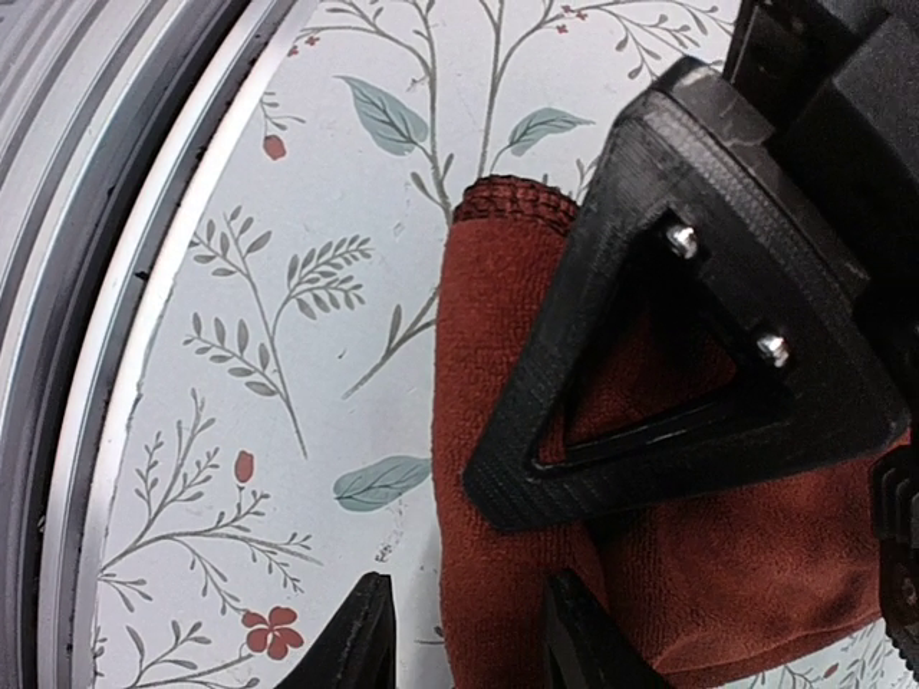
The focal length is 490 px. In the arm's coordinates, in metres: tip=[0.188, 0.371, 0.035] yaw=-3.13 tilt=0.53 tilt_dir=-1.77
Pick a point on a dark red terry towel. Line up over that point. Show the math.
Dark red terry towel: at (728, 584)
Spot straight below the gripper: (465, 582)
Gap right in the image: about 0.079 m
Gap up in the image: about -0.019 m
Image right, in the arm's axes = (cos(yaw), sin(yaw)) = (cos(-3.13), sin(-3.13)) = (-1.000, -0.012)
Image up, in the arm's axes = (-sin(yaw), cos(yaw)) = (0.012, -1.000)
Move = gap right * image right + gap up * image up = 0.079 * (-1.000, -0.012) + (-0.019) * (0.012, -1.000) = (-0.079, 0.018) m
New position = tip + move = (0.188, 0.371) + (-0.079, 0.018) = (0.109, 0.389) m
Length of the move = sqrt((-0.079)^2 + 0.018^2) = 0.081 m
Lined up before moving (within 0.02 m)? 0.081 >= 0.02, so no
